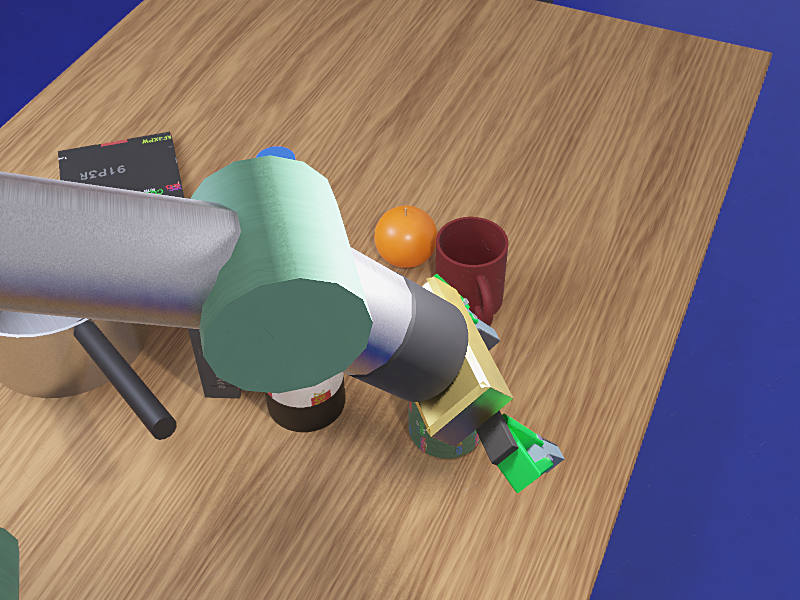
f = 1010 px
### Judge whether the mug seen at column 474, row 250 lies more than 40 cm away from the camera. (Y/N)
Y

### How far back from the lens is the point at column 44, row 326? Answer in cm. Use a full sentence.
The point at column 44, row 326 lies at roughly 104.4 cm from the camera.

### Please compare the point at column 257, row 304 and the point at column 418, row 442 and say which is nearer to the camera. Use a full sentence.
Of the point at column 257, row 304 and the point at column 418, row 442, nearest the camera position is the point at column 257, row 304.

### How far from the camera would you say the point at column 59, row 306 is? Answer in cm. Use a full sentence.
Seen from the camera, the point at column 59, row 306 lies at a depth of 44.8 cm.

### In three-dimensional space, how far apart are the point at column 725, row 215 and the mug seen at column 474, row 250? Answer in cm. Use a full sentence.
In the real scene, the point at column 725, row 215 and the mug seen at column 474, row 250 are separated by 150.1 cm, point to point.

